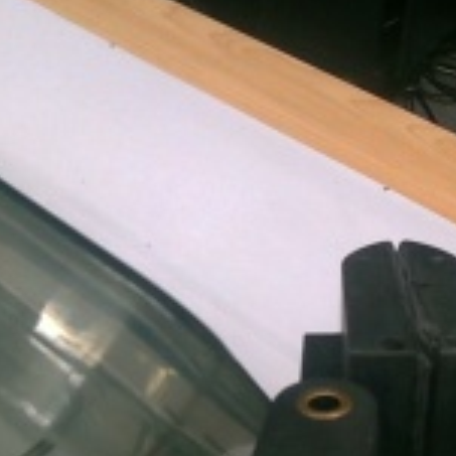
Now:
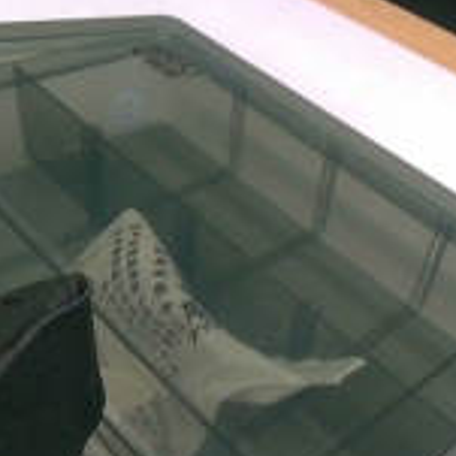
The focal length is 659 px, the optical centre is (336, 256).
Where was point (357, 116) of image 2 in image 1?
[165, 220]
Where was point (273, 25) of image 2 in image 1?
[85, 102]
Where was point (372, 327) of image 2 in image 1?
out of view
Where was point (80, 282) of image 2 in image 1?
on the gripper
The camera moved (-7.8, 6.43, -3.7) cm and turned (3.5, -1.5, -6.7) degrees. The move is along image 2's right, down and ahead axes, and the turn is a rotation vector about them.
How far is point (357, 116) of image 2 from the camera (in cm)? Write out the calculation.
Match in image 1: (165, 220)
Lens distortion: small
Corrected for the turn = (165, 220) rotated by (-3.5, 1.5, 6.7) degrees = (187, 242)
Shift in x = 187 - 357 = -170 px
Pixels from centre = 187 - 336 = -149 px
Depth = (focal length · move right - pixels from centre · move ahead) / shift = (659 · (-7.8) - (-149) · (-3.7)) / (-170) = (-5140.2 - 551.3) / (-170) = -5691.5 / (-170) = 33.5 cm
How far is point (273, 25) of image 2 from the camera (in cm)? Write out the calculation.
Match in image 1: (85, 102)
Lens distortion: small
Corrected for the turn = (85, 102) rotated by (-3.5, 1.5, 6.7) degrees = (125, 119)
Shift in x = 125 - 273 = -148 px
Pixels from centre = 125 - 336 = -211 px
Depth = (focal length · move right - pixels from centre · move ahead) / shift = (659 · (-7.8) - (-211) · (-3.7)) / (-148) = (-5140.2 - 780.7) / (-148) = -5920.9 / (-148) = 40.0 cm
